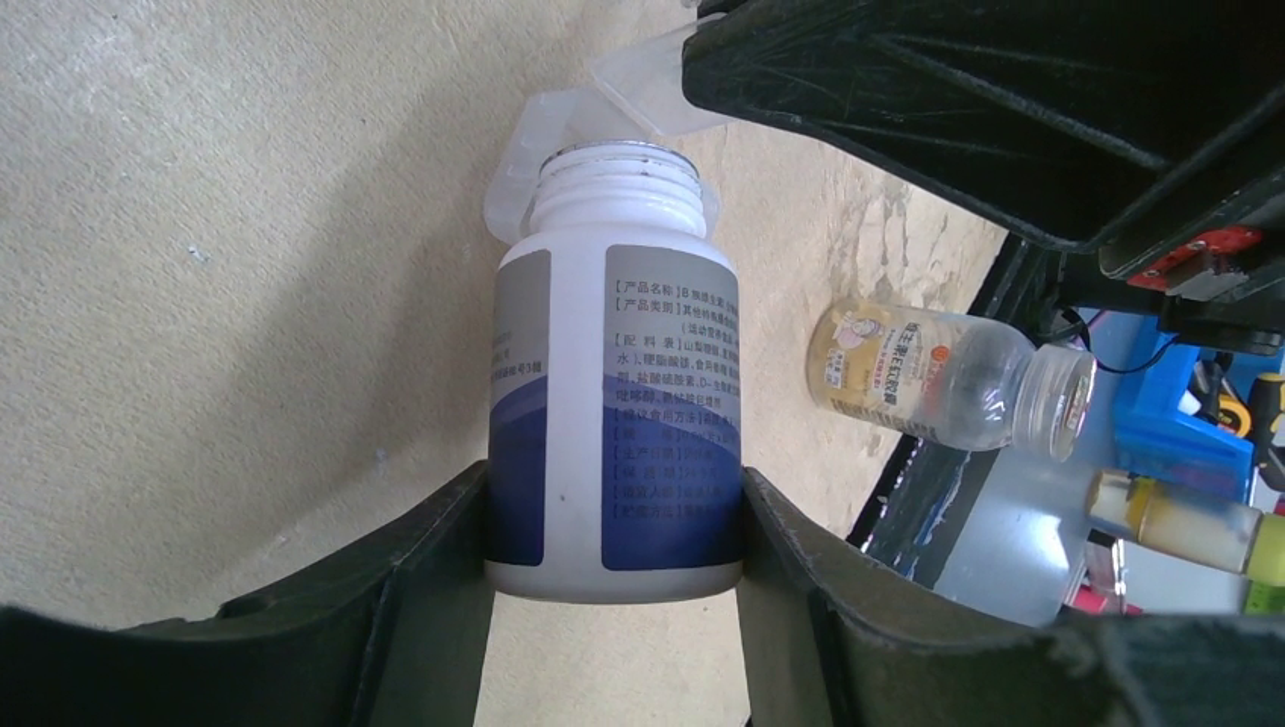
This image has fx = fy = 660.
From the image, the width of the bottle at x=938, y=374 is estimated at 0.048 m.
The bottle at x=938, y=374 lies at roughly 0.235 m from the camera.
